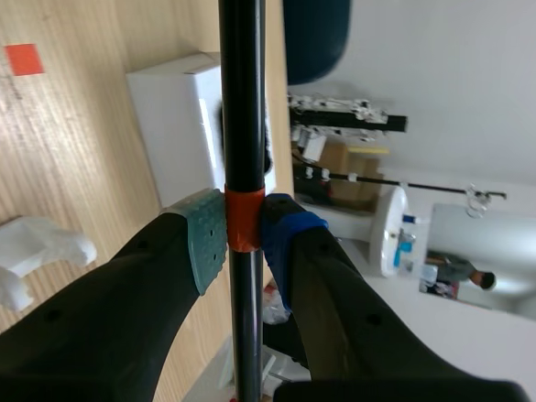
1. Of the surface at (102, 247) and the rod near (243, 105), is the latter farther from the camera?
No.
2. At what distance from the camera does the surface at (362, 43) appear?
Roughly 1600 mm from the viewpoint.
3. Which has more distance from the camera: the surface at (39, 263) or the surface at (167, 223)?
The more distant is the surface at (39, 263).
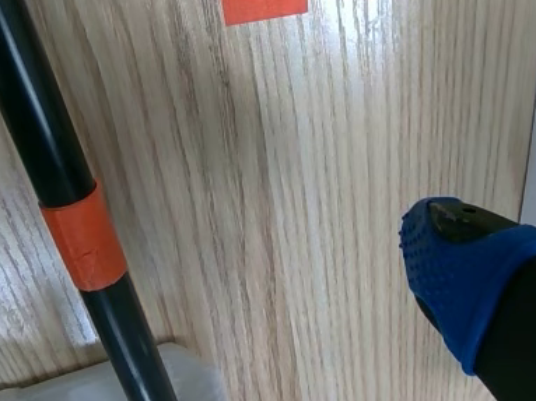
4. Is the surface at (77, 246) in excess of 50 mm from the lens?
Yes.
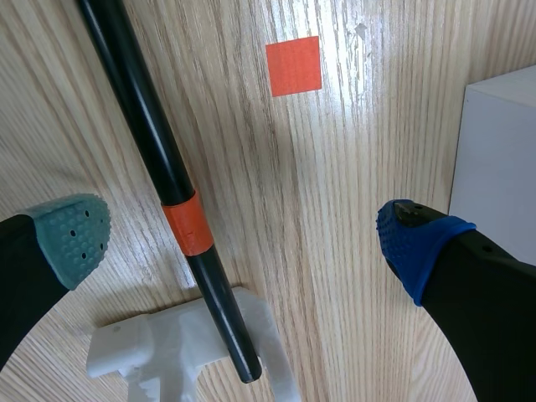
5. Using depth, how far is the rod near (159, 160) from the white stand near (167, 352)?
Just about 94 mm.
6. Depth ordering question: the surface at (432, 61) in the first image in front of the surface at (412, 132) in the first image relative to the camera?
Yes.
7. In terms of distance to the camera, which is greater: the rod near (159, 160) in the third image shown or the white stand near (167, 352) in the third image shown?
Probably the white stand.
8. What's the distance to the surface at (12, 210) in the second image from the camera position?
The surface at (12, 210) in the second image sits about 133 mm away.
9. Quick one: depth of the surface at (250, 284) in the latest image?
The depth is 177 mm.
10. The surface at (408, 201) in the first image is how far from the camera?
It's 2472 mm away.
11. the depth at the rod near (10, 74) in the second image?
About 95 mm.
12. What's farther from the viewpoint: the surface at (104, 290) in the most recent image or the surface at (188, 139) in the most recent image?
The more distant is the surface at (104, 290) in the most recent image.
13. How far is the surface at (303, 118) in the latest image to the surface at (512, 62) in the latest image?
I'd say 100 mm.
